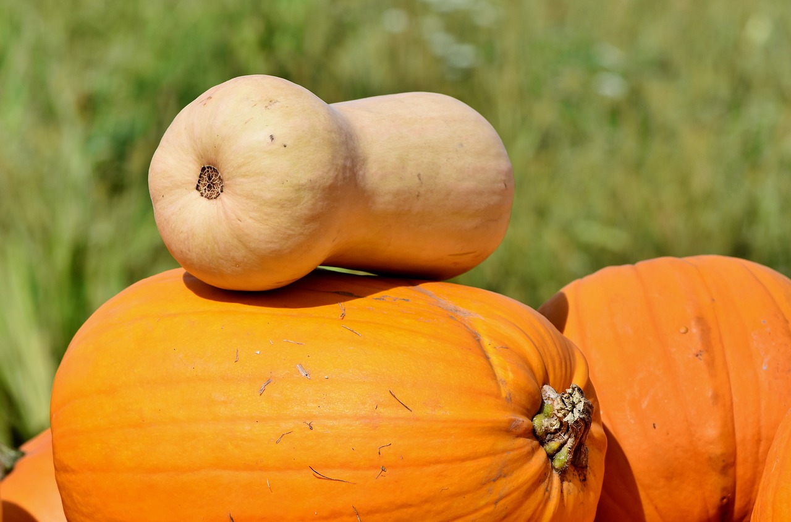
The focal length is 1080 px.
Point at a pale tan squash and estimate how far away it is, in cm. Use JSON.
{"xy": [326, 186], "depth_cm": 54.6}
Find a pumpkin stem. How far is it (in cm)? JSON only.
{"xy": [564, 426], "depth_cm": 56.3}
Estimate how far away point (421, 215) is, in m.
0.61
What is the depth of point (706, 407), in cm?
64.3
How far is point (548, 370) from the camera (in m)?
0.59
